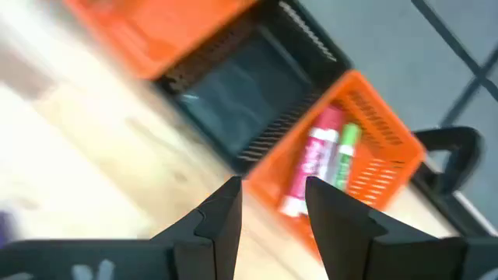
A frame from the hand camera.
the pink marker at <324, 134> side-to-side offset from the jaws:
right: 0.064 meters
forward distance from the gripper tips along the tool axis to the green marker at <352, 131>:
0.162 meters
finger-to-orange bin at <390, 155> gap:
0.219 meters
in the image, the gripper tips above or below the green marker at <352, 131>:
below
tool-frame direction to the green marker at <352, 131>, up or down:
down
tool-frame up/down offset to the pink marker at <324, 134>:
down: 0.028 meters
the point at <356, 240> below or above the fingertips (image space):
below
